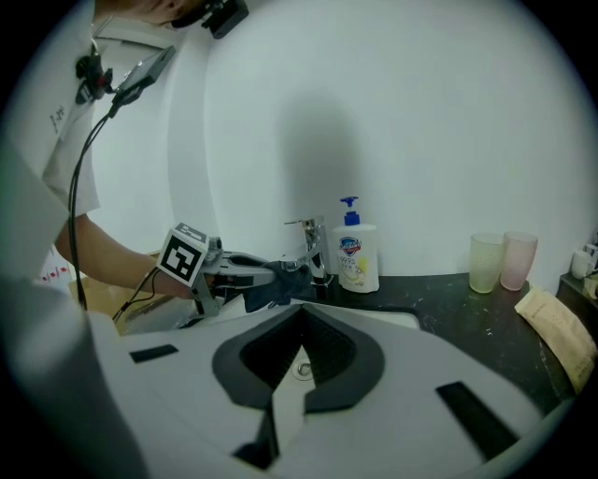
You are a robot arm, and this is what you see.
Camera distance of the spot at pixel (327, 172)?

Roughly 35.9 centimeters.

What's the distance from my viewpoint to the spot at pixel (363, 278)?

It's about 26.9 centimeters away.

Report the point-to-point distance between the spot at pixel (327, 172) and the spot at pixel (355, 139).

The distance is about 11.3 centimeters.

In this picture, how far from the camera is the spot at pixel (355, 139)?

30.3 centimeters, roughly.

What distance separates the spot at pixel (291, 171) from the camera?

I'd say 40.5 centimeters.

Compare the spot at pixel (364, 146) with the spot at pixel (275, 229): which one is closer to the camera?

That's the spot at pixel (364, 146).

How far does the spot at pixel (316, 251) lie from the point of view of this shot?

Maybe 31.0 centimeters.

